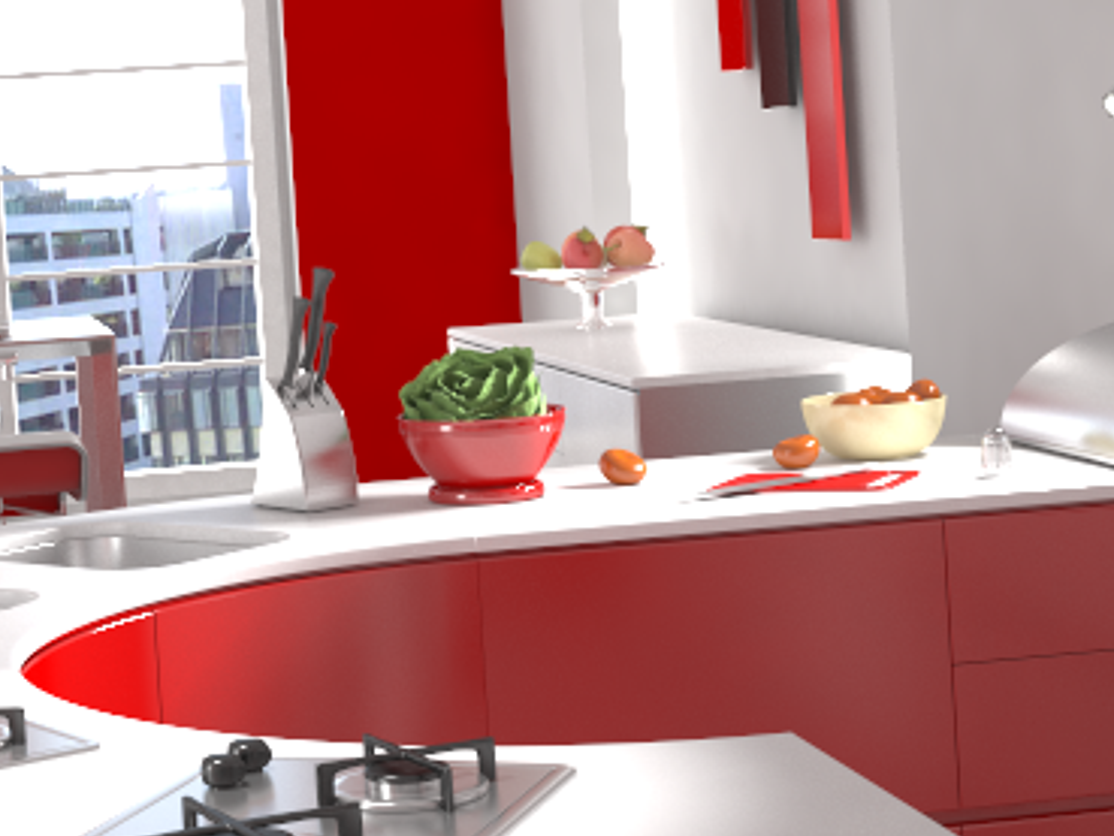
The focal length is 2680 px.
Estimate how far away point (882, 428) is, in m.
3.79
